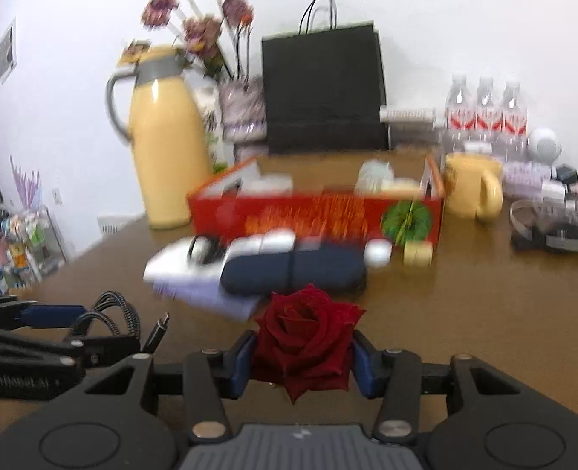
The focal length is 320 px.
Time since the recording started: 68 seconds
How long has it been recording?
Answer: It has been recording for 68 seconds.
For this photo, is the yellow thermos at (165, 140) or the red open box at (314, 217) closer to the camera?
Answer: The red open box.
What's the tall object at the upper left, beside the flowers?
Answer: A yellow jug or thermos
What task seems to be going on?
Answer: Holding a crumpled dark red item
Can you measure the dark blue case at (297, 268) to the red open box at (314, 217)?
Answer: 9.6 cm.
distance camera the brown table at (497, 315)
Answer: 22.7 cm.
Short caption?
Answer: Gripper camera view of a cluttered table
